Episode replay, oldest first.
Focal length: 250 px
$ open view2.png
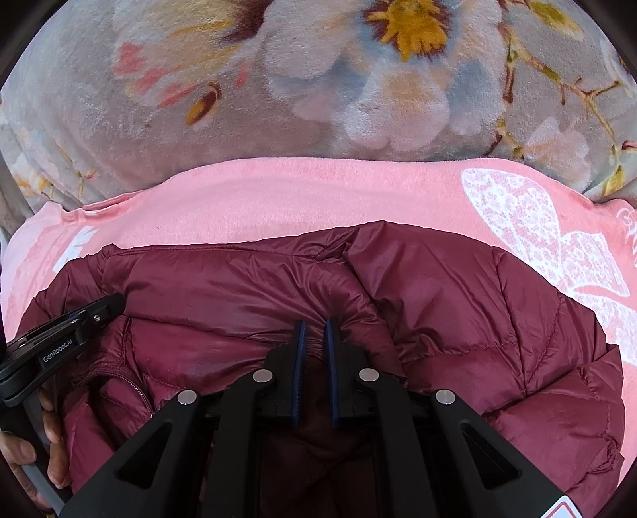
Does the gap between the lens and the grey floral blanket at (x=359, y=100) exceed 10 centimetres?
yes

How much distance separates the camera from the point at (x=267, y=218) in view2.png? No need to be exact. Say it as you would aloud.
seventeen centimetres

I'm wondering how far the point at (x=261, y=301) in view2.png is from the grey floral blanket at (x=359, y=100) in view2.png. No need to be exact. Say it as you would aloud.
eighteen centimetres

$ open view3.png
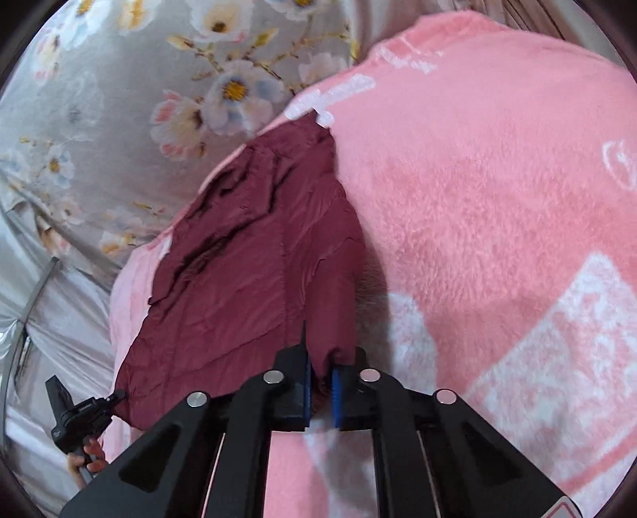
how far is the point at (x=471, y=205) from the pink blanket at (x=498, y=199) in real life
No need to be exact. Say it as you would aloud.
two centimetres

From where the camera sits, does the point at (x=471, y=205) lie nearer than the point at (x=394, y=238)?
yes

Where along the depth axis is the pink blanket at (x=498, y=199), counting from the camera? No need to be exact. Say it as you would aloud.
twelve centimetres

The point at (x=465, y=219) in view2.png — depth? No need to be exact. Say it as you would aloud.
seventeen centimetres

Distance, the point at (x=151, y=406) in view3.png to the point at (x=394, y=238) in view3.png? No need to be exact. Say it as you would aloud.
thirty-four centimetres

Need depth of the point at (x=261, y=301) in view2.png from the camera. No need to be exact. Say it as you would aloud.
twelve centimetres

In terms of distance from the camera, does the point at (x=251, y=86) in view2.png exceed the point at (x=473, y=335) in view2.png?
yes

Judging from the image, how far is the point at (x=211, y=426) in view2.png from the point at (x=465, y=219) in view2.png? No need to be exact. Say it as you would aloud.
twenty centimetres

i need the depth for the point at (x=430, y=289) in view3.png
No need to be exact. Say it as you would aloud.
twelve centimetres

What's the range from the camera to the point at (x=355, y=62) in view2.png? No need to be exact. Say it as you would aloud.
fifteen centimetres

